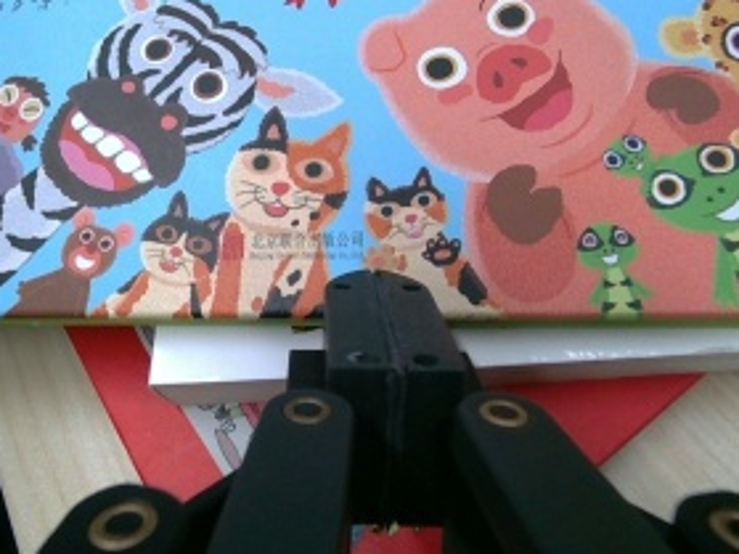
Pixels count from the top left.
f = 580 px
the red book at 136,404 camera depth ... 12.4 centimetres.
the cover at 284,125 depth value ... 10.4 centimetres.
the white book at 576,353 camera distance ... 10.6 centimetres.
range to the spot at pixel 1,311 ... 9.6 centimetres.
the spot at pixel 382,245 observed depth ... 9.9 centimetres.
depth to the spot at pixel 403,544 ... 10.6 centimetres.
